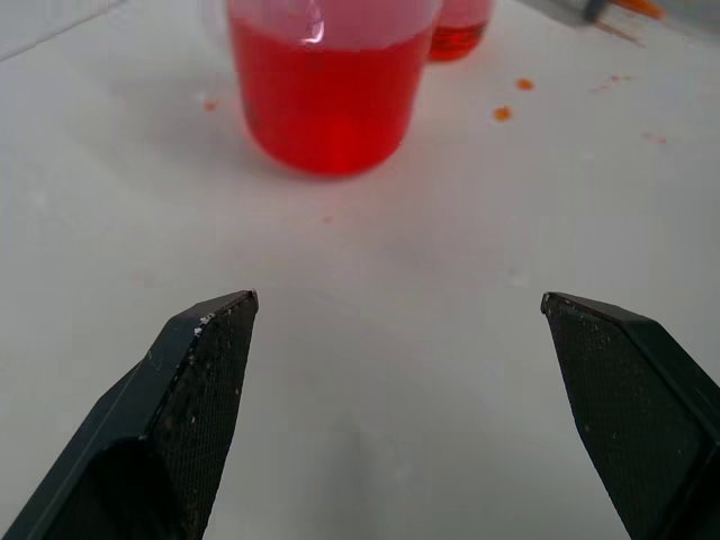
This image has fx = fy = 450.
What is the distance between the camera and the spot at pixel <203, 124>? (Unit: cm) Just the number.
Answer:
21.9
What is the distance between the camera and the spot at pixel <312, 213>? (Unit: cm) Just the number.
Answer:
19.8
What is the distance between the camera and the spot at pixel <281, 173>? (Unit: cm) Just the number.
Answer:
20.8
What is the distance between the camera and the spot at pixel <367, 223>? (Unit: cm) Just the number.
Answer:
19.8
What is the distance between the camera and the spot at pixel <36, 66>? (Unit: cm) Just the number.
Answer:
22.9
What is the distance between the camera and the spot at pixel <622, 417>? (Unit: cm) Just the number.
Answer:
7.2
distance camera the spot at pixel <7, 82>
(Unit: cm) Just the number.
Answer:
22.1
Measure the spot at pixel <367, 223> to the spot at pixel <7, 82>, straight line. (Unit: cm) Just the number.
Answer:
19.8
